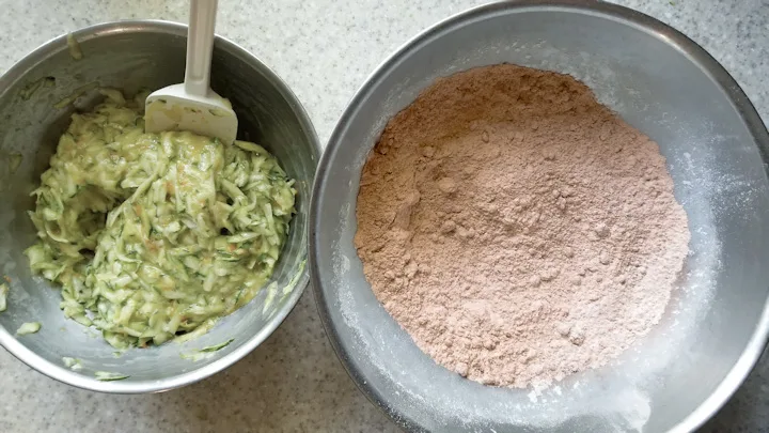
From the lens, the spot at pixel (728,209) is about 50 centimeters away.
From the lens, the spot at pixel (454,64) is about 50 centimeters away.
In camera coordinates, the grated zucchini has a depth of 50 centimeters.
